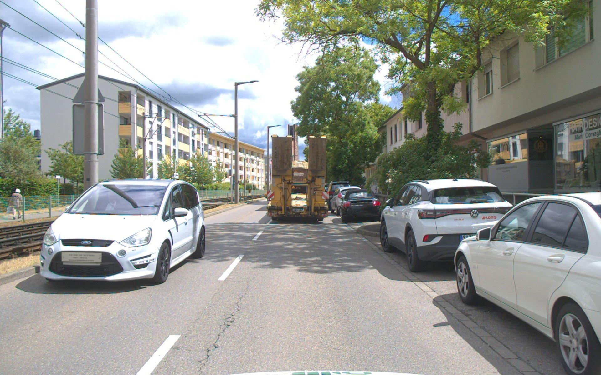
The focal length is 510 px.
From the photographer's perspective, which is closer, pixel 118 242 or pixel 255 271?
pixel 118 242

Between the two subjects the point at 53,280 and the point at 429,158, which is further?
the point at 429,158

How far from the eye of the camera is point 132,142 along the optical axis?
209 ft

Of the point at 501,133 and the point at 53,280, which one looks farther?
the point at 501,133

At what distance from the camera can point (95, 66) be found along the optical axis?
12588 mm

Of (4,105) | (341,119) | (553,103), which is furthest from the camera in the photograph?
(341,119)

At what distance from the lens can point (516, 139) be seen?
2132 cm

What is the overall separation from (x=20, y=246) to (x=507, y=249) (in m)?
14.3

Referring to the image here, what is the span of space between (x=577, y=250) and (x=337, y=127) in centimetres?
3934

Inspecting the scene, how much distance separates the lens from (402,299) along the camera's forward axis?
6.93 meters

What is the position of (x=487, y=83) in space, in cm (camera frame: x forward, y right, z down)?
(2087, 750, -396)

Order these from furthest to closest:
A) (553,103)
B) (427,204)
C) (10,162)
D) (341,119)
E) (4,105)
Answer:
(341,119) > (4,105) > (10,162) > (553,103) > (427,204)

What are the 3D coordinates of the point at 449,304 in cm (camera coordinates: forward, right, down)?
(666, 191, 150)

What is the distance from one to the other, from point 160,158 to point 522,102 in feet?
195

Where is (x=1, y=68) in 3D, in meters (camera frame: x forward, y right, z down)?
(38.04, -22.92, -8.33)

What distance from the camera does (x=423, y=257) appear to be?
28.9 feet

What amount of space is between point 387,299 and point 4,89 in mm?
40198

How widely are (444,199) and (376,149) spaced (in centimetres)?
3804

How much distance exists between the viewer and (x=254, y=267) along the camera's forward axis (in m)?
9.58

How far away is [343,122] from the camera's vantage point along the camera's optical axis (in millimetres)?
42810

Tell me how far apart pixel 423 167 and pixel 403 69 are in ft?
20.7

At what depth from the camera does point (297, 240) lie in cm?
1447

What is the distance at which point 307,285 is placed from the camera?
7.84 metres
